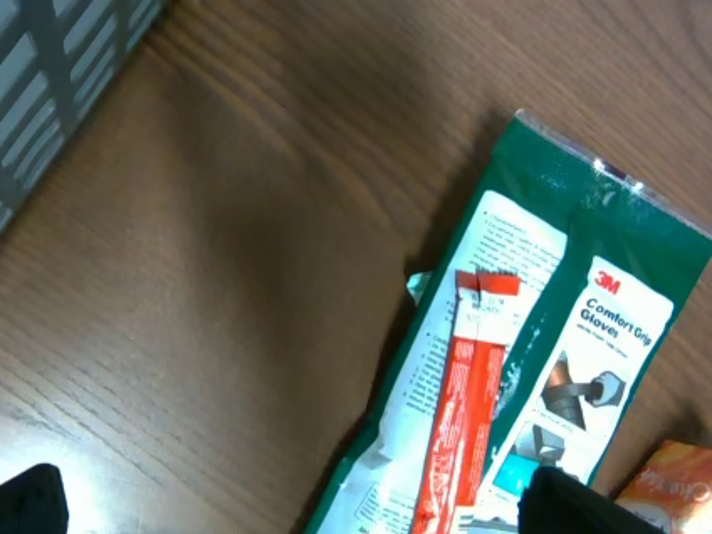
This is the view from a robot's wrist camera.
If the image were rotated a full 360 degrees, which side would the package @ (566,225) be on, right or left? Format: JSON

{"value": "right"}

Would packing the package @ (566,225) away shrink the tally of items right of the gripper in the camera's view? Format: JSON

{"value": "yes"}

